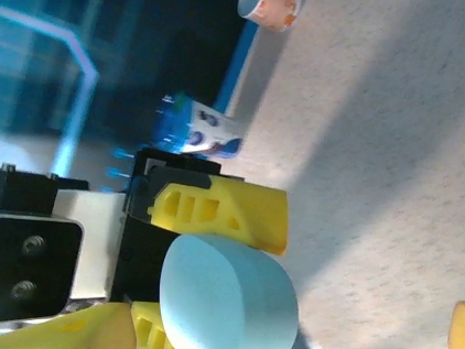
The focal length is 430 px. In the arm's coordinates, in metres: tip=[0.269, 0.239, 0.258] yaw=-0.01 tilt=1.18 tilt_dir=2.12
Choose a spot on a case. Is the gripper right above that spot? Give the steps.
Case: pixel (229, 308)
Spot straight below the gripper: right of the image
Gap right in the image ≈ -0.036 m
Gap up in the image ≈ 0.007 m
Image right, in the arm's axes = (cos(yaw), sin(yaw)) = (cos(-0.01), sin(-0.01)) = (1.000, -0.010)
Image up, in the arm's axes = (-sin(yaw), cos(yaw)) = (0.010, 1.000)
Move = gap right × image right + gap up × image up = -0.036 × (1.000, -0.010) + 0.007 × (0.010, 1.000) = (-0.036, 0.007) m
Target = tip + move = (0.269, 0.239) + (-0.036, 0.007) = (0.233, 0.246) m
Length of the move = √((-0.036)² + 0.007²) = 0.037 m
Lined up (within 0.02 m)? 0.037 ≥ 0.02, so no
